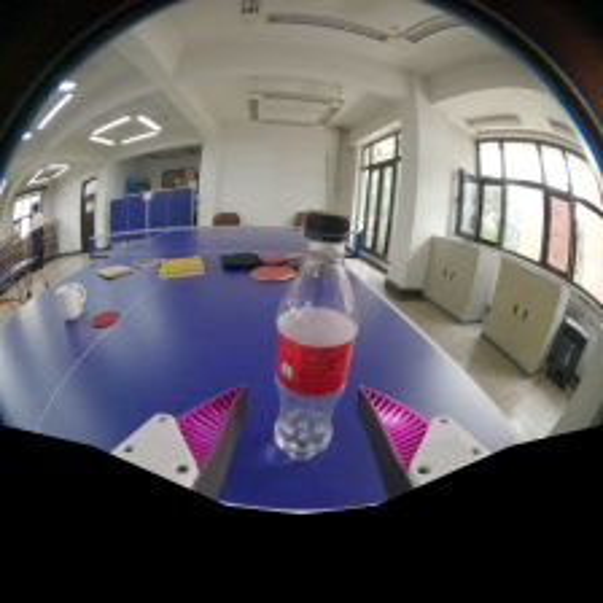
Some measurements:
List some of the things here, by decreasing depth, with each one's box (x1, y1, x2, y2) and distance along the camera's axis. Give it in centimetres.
- brown chair: [213, 213, 240, 226]; 552.8 cm
- beige metal cabinet: [423, 237, 501, 323]; 232.5 cm
- red table tennis paddle: [258, 253, 302, 267]; 106.8 cm
- black case: [221, 253, 264, 269]; 100.5 cm
- clear plastic bottle: [275, 213, 358, 460]; 15.8 cm

